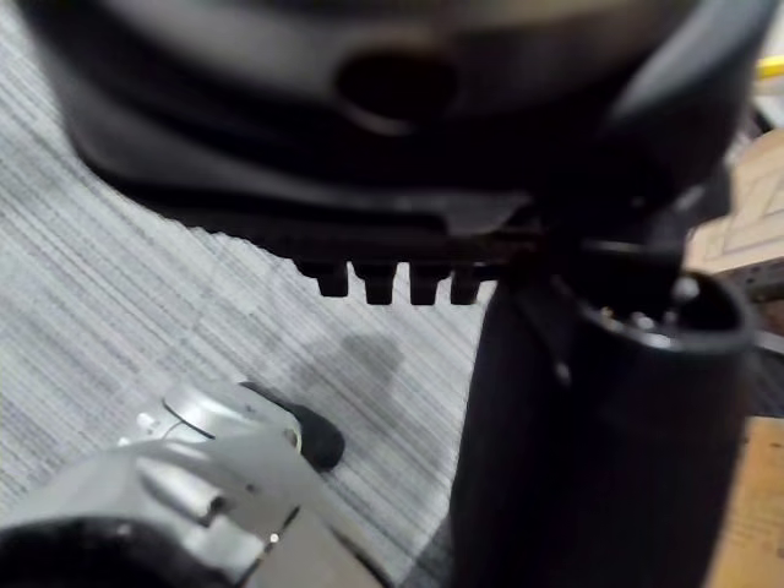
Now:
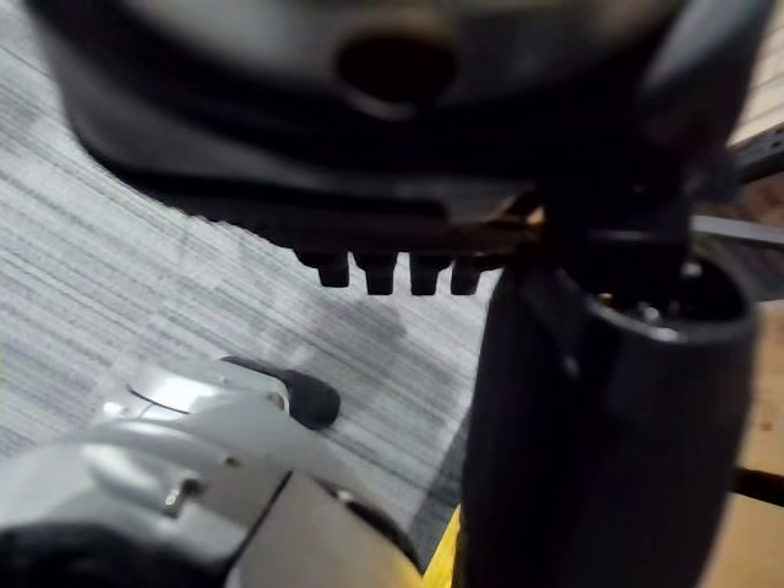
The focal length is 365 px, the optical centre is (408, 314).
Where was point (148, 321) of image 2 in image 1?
[182, 335]
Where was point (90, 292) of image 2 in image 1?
[136, 299]
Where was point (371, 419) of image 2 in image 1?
[371, 471]
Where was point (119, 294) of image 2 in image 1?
[162, 306]
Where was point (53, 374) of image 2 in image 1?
[82, 370]
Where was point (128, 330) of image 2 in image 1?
[161, 340]
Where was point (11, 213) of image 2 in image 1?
[82, 216]
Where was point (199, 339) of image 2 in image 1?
[224, 361]
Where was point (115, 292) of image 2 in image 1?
[159, 303]
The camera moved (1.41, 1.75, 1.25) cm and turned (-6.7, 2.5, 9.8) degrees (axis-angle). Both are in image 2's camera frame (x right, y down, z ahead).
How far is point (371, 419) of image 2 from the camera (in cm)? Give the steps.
Same point in image 1: (371, 471)
Lens distortion: small
Without the rotation = (371, 471) rotated by (6.7, -2.5, -9.8) degrees = (380, 428)
Shift in x = 380 - 371 = 9 px, too small to triangulate
Depth by eye ≈ 57.2 cm
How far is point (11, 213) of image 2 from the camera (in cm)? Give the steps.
Same point in image 1: (82, 216)
Lens distortion: too large to triangulate
Depth by eye ≈ 45.4 cm
